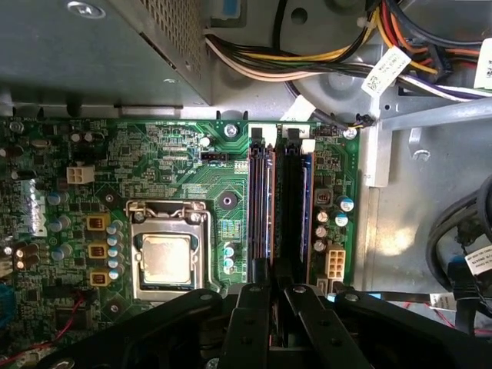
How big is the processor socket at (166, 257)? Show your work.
Actual size ≈ 3.2 cm
Edge pixels: (165, 284), (167, 234)
Apparent size = √((167 - 165)² + (284 - 234)²) = 50 px
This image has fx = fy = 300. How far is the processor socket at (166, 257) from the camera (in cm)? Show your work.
Distance = focal length · actual size / apparent size = 300 · 3.2 / 50 = 19.2 cm
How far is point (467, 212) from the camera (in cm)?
19.3
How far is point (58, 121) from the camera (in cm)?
18.6
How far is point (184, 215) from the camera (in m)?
0.19
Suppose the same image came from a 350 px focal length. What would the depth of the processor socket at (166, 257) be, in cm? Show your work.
Distance = focal length · actual size / apparent size = 350 · 3.2 / 50 = 22.4 cm
